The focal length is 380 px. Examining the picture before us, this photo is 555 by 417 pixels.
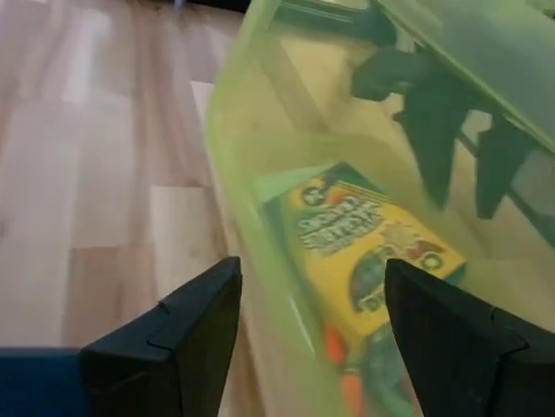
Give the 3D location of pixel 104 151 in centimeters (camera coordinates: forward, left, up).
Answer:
(26.3, 12.0, 4.0)

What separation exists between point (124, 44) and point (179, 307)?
373 mm

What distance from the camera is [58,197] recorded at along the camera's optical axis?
0.737ft

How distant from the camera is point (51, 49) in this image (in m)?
0.330

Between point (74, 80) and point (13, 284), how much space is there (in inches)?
7.62

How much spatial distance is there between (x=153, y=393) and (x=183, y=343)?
1.1 centimetres

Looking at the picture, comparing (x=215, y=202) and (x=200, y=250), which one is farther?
(x=215, y=202)

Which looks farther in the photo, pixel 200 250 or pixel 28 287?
pixel 200 250

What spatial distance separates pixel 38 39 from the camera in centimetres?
33.4

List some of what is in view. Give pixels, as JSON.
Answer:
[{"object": "green-yellow crayon box", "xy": [370, 239]}]

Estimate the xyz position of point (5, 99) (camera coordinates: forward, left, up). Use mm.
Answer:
(270, 194, 78)

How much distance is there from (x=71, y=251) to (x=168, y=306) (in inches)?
6.17

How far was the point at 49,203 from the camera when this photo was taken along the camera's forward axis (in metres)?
0.220

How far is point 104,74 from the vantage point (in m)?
0.326

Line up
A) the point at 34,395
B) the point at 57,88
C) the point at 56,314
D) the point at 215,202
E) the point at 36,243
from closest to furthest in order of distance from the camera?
the point at 34,395 < the point at 56,314 < the point at 36,243 < the point at 215,202 < the point at 57,88

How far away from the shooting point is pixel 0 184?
0.219 metres

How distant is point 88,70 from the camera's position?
1.064 feet

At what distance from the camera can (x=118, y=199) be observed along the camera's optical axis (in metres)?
0.236
